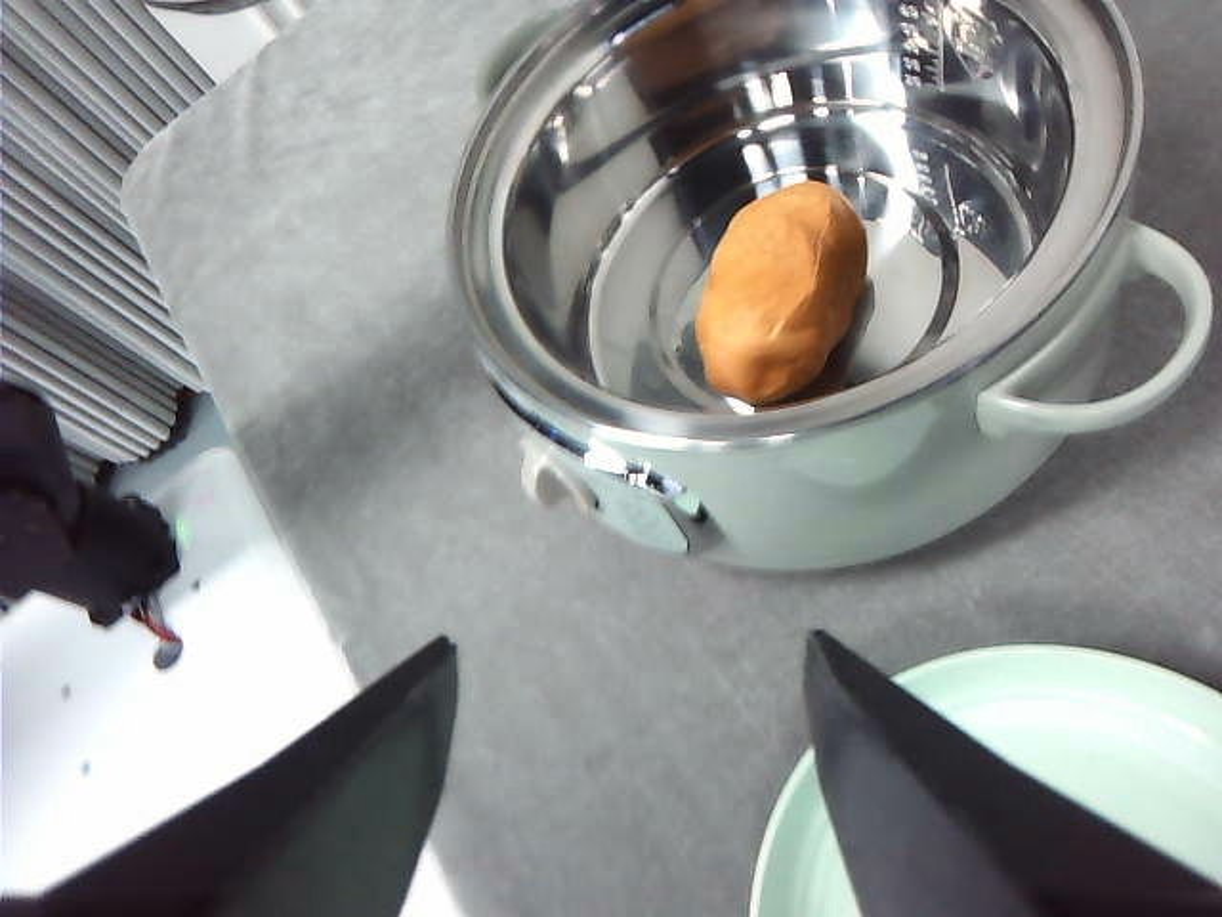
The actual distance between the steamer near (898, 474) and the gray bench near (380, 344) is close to 0.338 m.
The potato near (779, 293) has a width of 0.062 m.
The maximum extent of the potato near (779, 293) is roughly 0.090 m.
